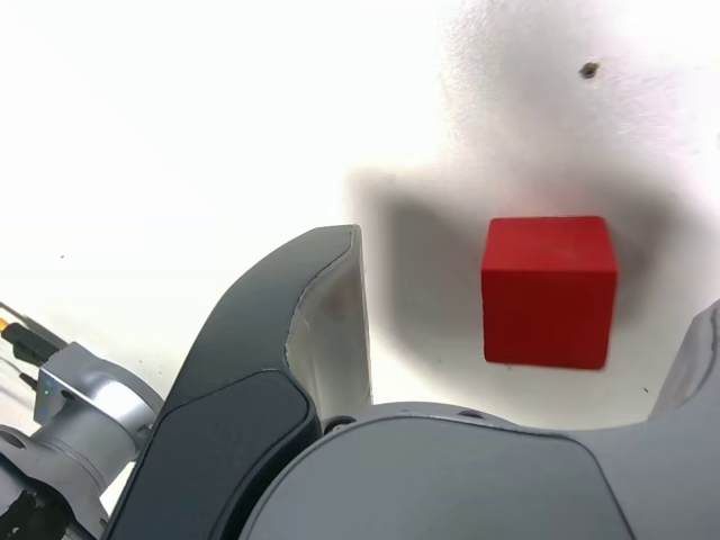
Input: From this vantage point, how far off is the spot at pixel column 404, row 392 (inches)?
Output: 9.5 in.
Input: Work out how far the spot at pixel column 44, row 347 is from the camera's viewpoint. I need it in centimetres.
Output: 32.0 cm.
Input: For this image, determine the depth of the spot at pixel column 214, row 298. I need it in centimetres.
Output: 25.3 cm.
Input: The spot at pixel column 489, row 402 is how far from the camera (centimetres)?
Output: 22.6 cm.
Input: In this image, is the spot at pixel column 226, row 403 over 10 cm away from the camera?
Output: No.
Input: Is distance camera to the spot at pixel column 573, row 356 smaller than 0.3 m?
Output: Yes.
